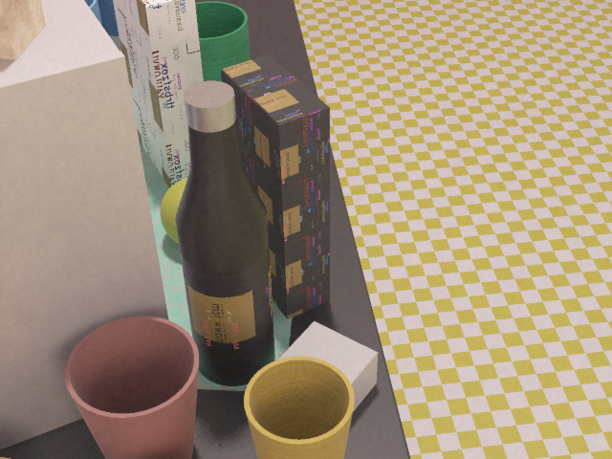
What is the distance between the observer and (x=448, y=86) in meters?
2.31

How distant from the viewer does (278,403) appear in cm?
57.4

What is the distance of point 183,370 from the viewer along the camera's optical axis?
1.968 ft

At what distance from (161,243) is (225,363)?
17.5 cm

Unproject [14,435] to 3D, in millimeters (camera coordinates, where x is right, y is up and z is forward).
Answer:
(-200, -142, 622)

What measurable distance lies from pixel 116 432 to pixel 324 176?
22.6 cm

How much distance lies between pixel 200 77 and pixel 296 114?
203 millimetres

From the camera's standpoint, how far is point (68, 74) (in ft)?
1.58

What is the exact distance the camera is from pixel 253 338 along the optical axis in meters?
0.64

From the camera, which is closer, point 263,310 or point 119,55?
point 119,55

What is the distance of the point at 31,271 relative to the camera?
546 mm

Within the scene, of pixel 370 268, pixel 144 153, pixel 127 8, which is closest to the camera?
pixel 127 8

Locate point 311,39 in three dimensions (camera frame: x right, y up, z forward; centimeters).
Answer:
(1.5, 52.5, 250.4)

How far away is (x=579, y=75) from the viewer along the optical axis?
2.34 m

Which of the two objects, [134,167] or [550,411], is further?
[550,411]

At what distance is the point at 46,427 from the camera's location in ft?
2.07

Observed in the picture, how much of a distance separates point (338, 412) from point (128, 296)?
0.513 feet
